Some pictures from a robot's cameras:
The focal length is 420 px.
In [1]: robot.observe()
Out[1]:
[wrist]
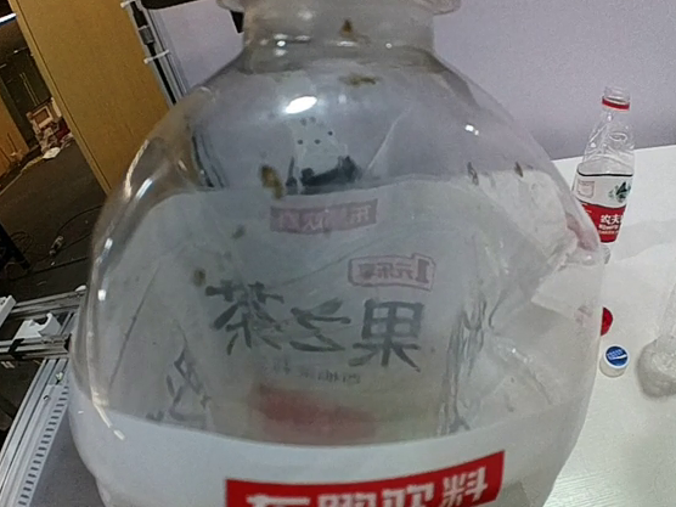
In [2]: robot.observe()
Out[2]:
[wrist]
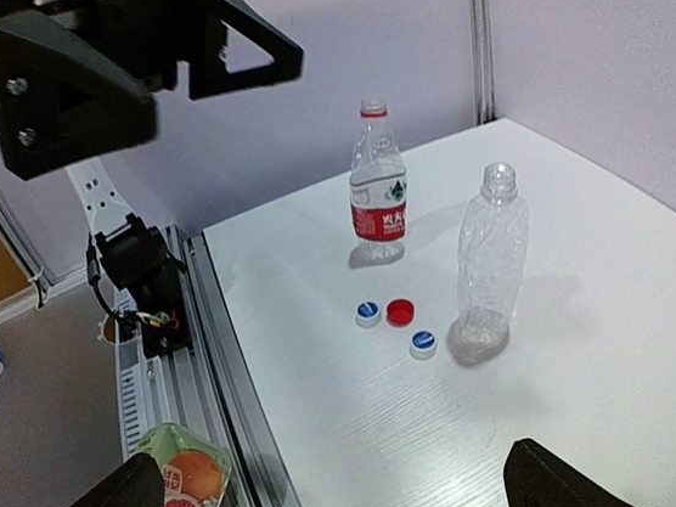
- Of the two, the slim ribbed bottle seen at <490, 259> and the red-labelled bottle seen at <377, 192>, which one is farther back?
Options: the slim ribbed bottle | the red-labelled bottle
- the red-labelled bottle
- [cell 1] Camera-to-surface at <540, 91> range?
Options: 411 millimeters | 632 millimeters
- 632 millimeters
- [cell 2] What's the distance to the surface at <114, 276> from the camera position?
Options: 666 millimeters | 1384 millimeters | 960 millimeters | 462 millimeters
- 462 millimeters
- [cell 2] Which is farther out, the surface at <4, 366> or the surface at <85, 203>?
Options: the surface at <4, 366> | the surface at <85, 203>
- the surface at <4, 366>
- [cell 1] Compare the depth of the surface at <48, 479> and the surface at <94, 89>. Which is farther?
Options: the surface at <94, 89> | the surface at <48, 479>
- the surface at <94, 89>
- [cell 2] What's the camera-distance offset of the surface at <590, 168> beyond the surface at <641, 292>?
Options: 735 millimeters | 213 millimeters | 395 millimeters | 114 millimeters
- 213 millimeters
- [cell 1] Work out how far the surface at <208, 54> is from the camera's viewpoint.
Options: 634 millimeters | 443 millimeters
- 634 millimeters
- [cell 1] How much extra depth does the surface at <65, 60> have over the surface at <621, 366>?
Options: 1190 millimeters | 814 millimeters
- 814 millimeters
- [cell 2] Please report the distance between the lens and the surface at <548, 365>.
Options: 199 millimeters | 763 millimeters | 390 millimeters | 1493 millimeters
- 390 millimeters
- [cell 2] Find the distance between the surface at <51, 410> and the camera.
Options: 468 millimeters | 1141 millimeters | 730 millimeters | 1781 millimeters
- 468 millimeters
